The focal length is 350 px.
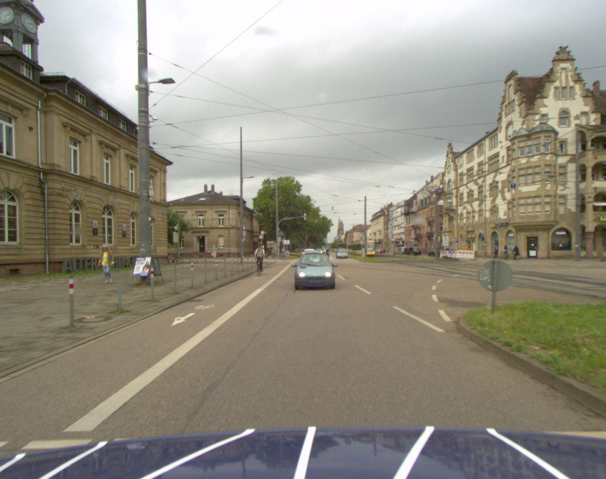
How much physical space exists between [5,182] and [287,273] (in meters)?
15.7

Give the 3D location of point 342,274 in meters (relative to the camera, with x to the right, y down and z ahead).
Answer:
(2.43, 2.19, 21.06)

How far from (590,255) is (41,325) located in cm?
4971

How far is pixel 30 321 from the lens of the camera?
8478 mm

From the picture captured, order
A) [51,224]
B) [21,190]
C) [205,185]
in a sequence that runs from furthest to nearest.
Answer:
1. [205,185]
2. [51,224]
3. [21,190]

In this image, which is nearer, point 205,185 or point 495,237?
point 495,237

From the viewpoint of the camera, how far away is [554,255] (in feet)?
135

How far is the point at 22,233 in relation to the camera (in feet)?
61.2

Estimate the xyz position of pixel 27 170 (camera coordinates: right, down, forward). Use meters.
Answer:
(-14.41, -3.59, 18.93)

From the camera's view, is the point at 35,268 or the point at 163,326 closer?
the point at 163,326

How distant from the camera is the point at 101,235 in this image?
2413 centimetres

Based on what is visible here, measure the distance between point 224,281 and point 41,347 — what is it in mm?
11714

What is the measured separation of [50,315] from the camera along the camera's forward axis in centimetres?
926

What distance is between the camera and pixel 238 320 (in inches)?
335

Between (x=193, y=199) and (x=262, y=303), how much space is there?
190 ft

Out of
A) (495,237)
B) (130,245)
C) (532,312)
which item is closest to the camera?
(532,312)

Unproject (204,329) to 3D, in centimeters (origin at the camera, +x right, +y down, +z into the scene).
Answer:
(-213, 197, 759)

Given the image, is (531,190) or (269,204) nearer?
(531,190)

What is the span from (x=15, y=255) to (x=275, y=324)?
17.3 meters

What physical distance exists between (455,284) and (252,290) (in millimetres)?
8711

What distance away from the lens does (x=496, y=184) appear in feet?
164

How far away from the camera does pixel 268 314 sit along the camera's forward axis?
9139mm

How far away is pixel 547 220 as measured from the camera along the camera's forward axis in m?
40.3
